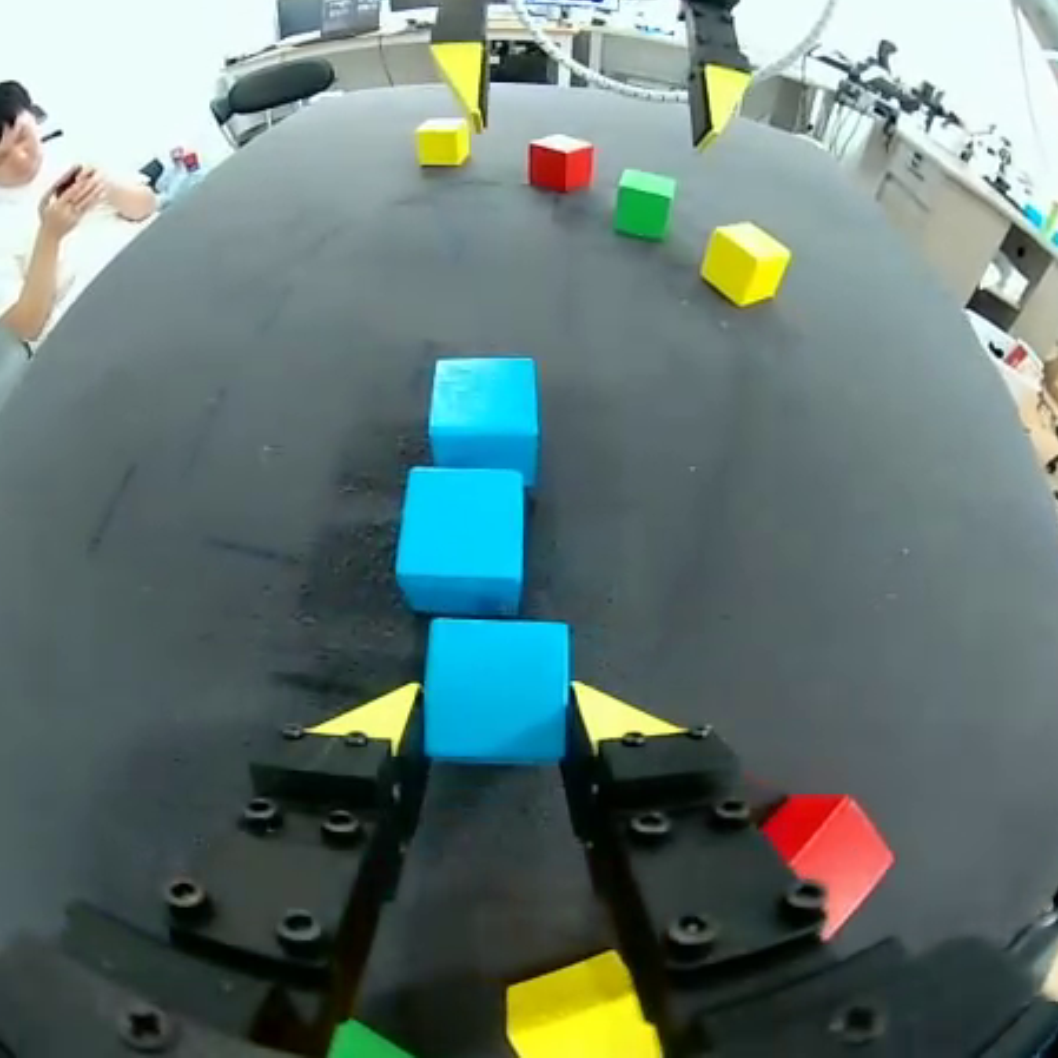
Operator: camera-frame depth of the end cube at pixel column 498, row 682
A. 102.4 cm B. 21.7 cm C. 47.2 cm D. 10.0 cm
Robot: D
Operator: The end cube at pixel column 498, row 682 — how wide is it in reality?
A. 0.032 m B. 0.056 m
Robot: A
